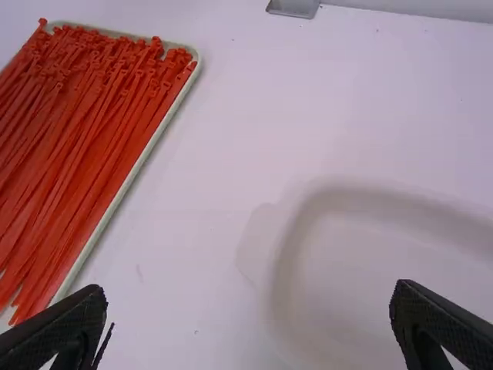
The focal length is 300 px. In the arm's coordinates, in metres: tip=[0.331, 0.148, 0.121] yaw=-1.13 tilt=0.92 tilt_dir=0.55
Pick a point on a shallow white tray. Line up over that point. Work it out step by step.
Shallow white tray: pixel (324, 253)
Going straight down, the gripper lands at: (274, 319)
Error right in the image ~ 0.040 m
Error up in the image ~ 0.051 m
Image right, in the arm's axes = (cos(yaw), sin(yaw)) = (cos(-1.13), sin(-1.13)) = (0.427, -0.904)
Image up, in the arm's axes = (-sin(yaw), cos(yaw)) = (0.904, 0.427)
Move = error right * image right + error up * image up = 0.040 * (0.427, -0.904) + 0.051 * (0.904, 0.427) = (0.063, -0.014) m
Goal = tip + move = (0.331, 0.148) + (0.063, -0.014) = (0.394, 0.134) m
Distance to move = sqrt(0.063**2 + (-0.014)**2) = 0.065 m
Already lined up (within 0.02 m)? 0.065 >= 0.02, so no
